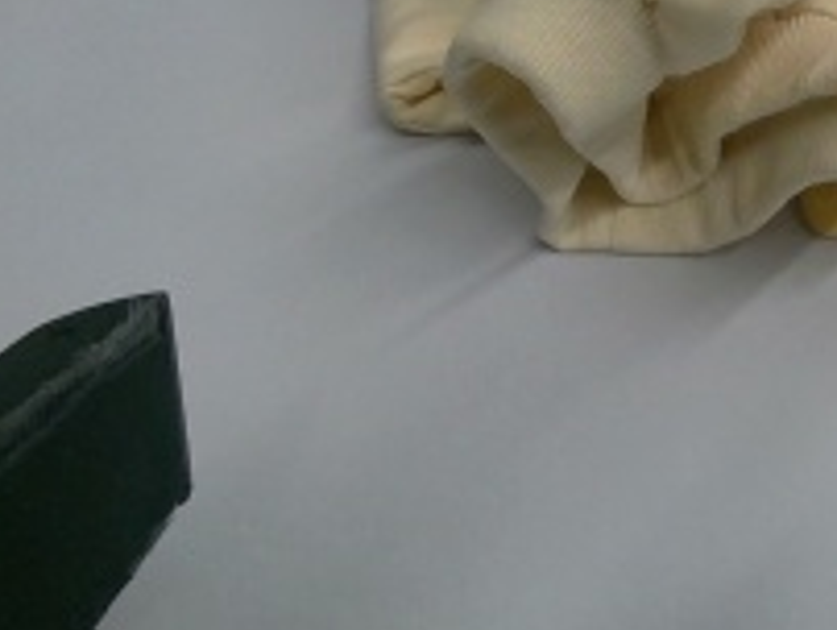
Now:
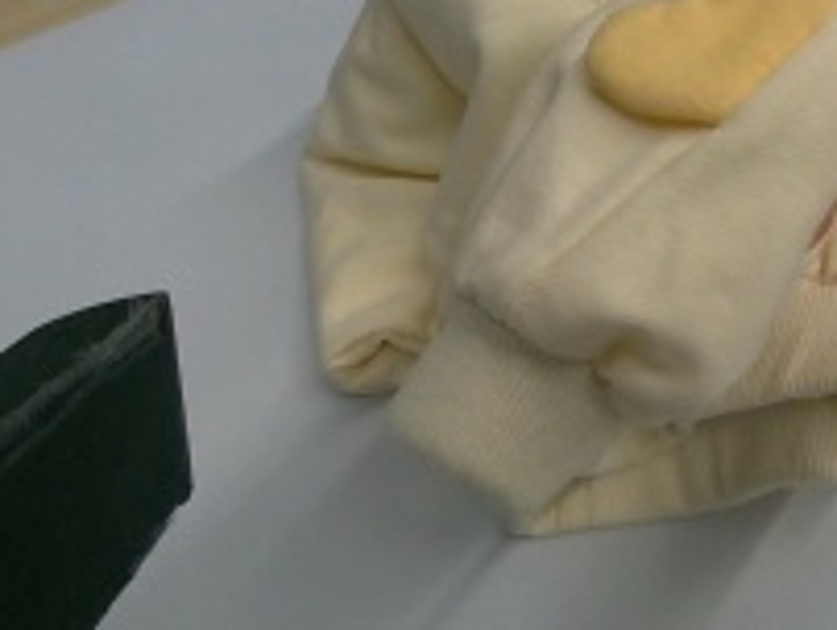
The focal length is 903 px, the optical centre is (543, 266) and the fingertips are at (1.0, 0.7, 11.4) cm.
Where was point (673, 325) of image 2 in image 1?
out of view
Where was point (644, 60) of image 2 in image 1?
out of view
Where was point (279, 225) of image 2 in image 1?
[347, 13]
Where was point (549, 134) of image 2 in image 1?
out of view
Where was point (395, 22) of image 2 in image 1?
out of view
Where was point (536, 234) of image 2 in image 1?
out of view
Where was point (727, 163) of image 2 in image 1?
out of view
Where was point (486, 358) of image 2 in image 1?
out of view
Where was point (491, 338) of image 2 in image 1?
out of view
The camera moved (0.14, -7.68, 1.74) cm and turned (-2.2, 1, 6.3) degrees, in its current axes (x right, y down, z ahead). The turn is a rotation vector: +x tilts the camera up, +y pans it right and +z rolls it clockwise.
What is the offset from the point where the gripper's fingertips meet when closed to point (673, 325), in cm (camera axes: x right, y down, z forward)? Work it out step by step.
Same point in image 1: out of view, so can't triangulate
Depth ≈ 13.9 cm
Right of the camera = (x - centre x) · depth / focal length = (673 - 543) · 13.9 / 903 = 2.0 cm
Down from the camera = (y - centre y) · depth / focal length = (325 - 266) · 13.9 / 903 = 0.9 cm
Offset = (right, down, depth) - fingertips = (2.0, 0.9, 13.9) - (1.0, 0.7, 11.4) = (1.0, 0.2, 2.5) cm
Between the fingers? no
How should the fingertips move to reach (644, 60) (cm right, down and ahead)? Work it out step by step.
Same point in image 1: out of view, so can't triangulate
Depth ≈ 15.1 cm
Right of the camera = (x - centre x) · depth / focal length = (644 - 543) · 15.1 / 903 = 1.7 cm
Down from the camera = (y - centre y) · depth / focal length = (60 - 266) · 15.1 / 903 = -3.4 cm
Offset = (right, down, depth) - fingertips = (1.7, -3.4, 15.1) - (1.0, 0.7, 11.4) = (0.7, -4.1, 3.7) cm
Between the fingers? no
